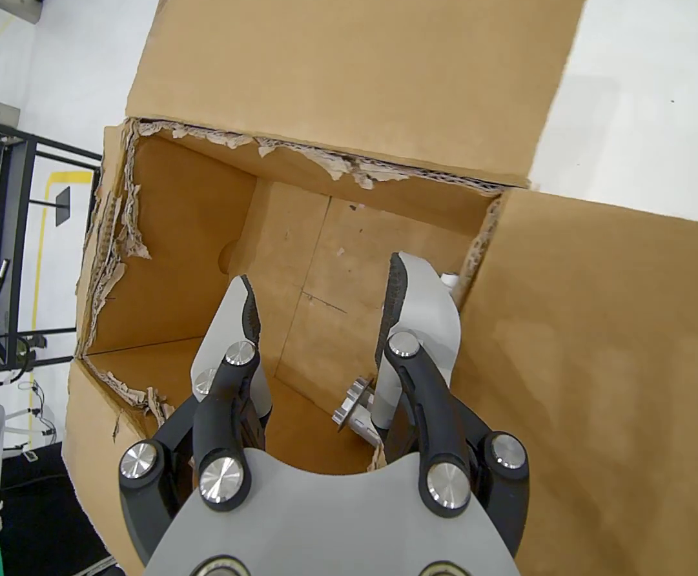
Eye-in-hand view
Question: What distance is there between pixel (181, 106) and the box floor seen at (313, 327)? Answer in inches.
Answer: Around 9.3 inches.

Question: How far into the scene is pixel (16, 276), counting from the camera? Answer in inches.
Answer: It's about 36.6 inches away.

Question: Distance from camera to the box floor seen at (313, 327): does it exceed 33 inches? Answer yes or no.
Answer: No

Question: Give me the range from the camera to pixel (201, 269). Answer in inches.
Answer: It's about 14.6 inches away.

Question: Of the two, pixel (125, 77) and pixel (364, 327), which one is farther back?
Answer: Pixel (125, 77), I'd say.

